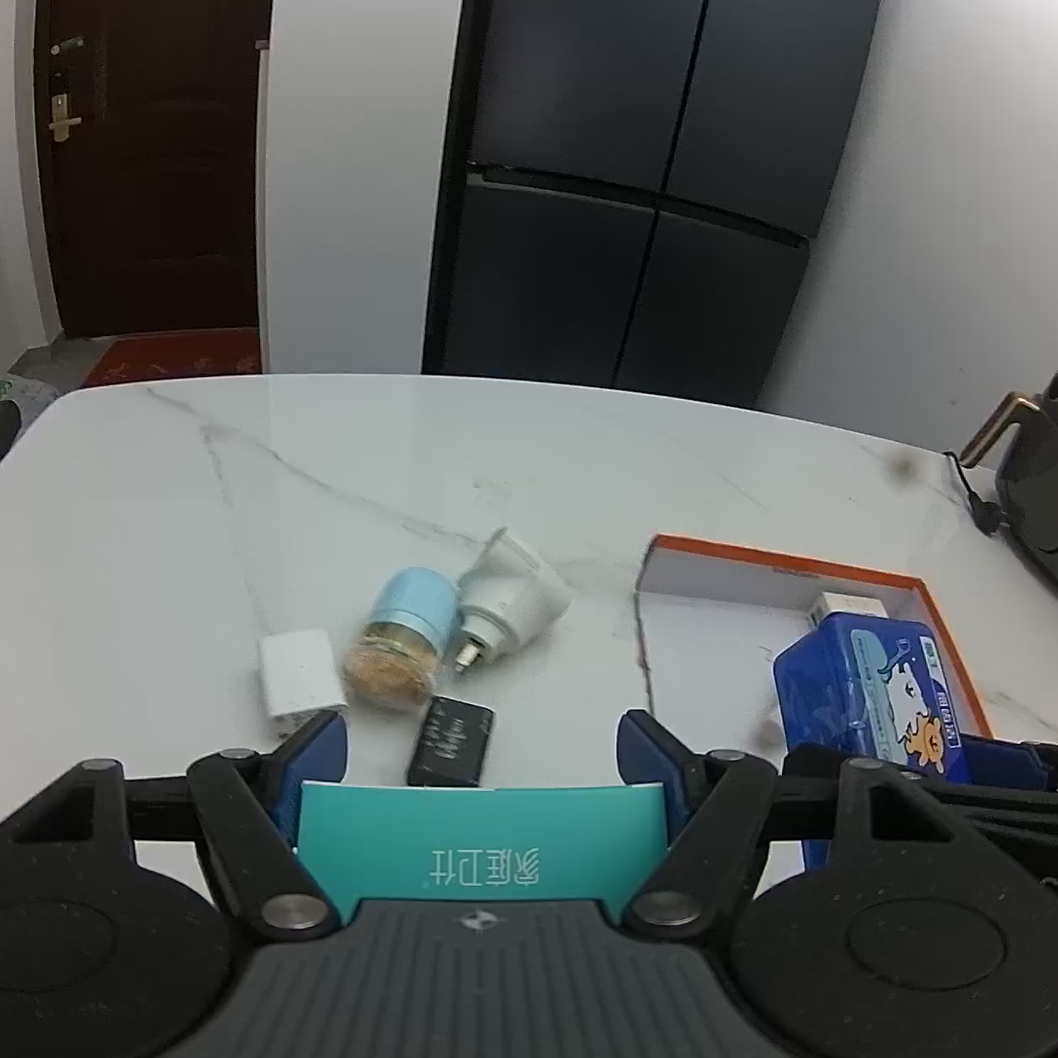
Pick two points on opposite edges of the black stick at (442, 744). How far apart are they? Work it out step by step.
Physical size ≈ 3.5 cm
Endpoints: (417, 739), (485, 755)
Size in the image = √((485 - 417)² + (755 - 739)²) = 70 px
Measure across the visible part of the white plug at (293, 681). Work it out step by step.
Physical size ≈ 4.2 cm
Endpoints: (260, 690), (338, 671)
Size in the image = √((338 - 260)² + (690 - 671)²) = 80 px
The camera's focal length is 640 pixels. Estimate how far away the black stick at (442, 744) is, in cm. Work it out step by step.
Distance = focal length × physical size / size in the image = 640 × 3.5 / 70 = 32.0 cm
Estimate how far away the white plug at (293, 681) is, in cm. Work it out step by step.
Distance = focal length × physical size / size in the image = 640 × 4.2 / 80 = 33.6 cm
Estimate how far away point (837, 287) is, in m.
1.207
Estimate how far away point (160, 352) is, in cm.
195.0
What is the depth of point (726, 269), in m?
1.250
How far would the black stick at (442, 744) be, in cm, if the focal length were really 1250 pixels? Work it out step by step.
Distance = focal length × physical size / size in the image = 1250 × 3.5 / 70 = 62.5 cm
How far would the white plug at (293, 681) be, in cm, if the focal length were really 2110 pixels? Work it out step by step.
Distance = focal length × physical size / size in the image = 2110 × 4.2 / 80 = 110.8 cm
